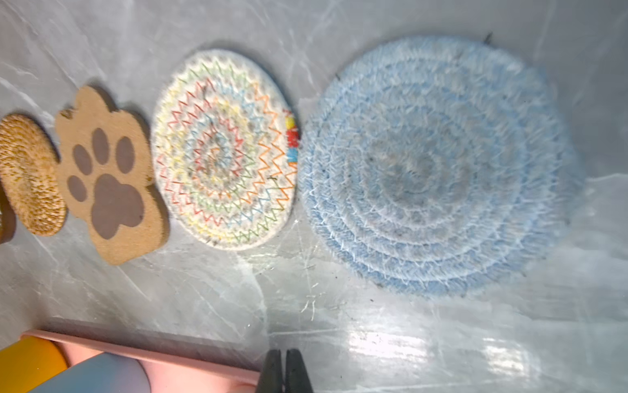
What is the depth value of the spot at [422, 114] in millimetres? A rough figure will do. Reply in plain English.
118 millimetres, roughly.

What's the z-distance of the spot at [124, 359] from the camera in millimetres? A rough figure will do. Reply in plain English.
Estimated at 220 millimetres.

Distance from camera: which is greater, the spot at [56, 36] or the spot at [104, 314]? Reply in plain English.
The spot at [104, 314] is more distant.

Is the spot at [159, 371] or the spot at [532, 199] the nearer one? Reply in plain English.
The spot at [532, 199] is closest.

